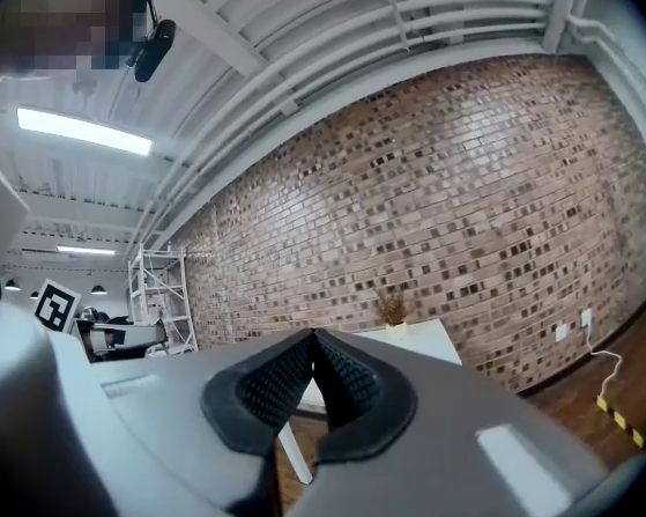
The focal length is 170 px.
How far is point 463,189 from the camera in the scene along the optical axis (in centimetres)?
80.6

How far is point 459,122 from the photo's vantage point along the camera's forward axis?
771 millimetres

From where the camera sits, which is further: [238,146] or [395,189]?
[238,146]

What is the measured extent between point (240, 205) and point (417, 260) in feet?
5.157

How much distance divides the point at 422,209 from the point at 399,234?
19.7 cm

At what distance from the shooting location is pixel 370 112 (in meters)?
1.023

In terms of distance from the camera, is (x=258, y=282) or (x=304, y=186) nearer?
(x=304, y=186)

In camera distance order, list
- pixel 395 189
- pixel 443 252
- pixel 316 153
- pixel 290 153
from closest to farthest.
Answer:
pixel 443 252, pixel 395 189, pixel 316 153, pixel 290 153

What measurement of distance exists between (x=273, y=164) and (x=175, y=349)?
259.5 cm

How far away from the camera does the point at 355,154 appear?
1080 mm

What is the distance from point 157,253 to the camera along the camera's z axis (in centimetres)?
182.0

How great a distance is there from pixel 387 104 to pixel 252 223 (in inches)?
57.81

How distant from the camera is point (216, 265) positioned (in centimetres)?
170.7

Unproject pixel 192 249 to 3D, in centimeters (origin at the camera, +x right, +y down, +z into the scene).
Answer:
(-172.3, -10.1, 196.7)

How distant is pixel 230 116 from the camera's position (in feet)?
4.144

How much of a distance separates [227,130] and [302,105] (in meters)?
0.721

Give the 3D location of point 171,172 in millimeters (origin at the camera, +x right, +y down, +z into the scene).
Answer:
(-1623, -898, 1367)

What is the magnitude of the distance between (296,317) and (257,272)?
1.699 feet

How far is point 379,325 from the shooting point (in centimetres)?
101.7

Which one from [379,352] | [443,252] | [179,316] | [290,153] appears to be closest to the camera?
[379,352]

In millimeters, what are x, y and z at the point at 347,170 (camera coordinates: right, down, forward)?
(171, -601, 1107)

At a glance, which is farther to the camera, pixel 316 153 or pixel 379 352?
pixel 316 153

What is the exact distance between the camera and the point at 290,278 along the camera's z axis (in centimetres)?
129.4
